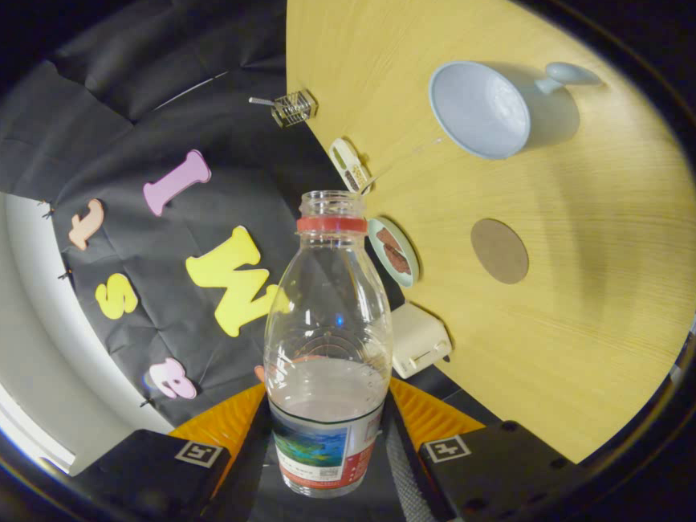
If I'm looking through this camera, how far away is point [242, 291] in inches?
Approx. 31.4 inches.
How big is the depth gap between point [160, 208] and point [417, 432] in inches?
Approx. 26.0 inches.
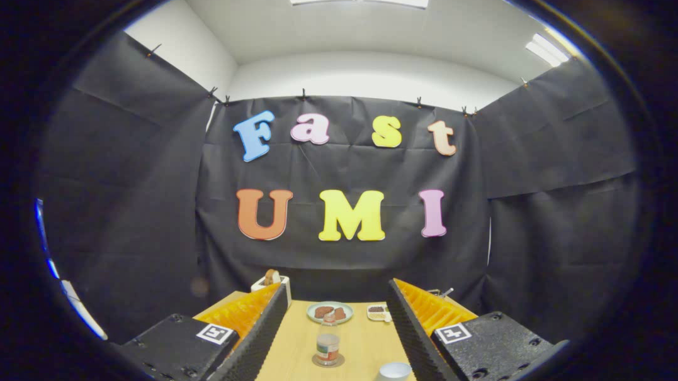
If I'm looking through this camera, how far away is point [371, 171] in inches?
Approx. 32.0 inches.
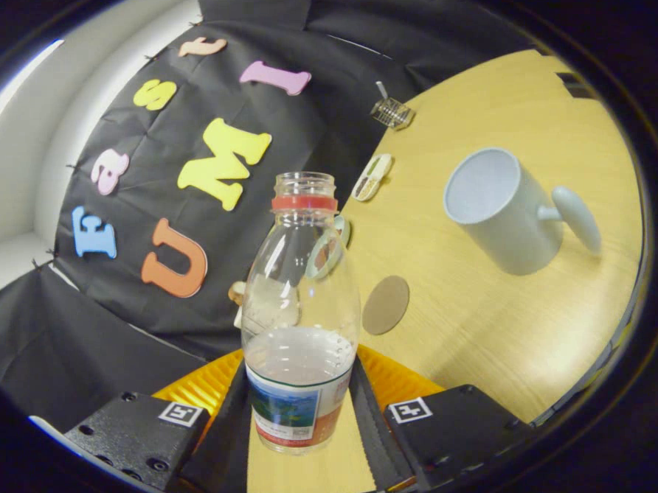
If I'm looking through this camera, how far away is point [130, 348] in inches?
Approx. 25.3 inches.
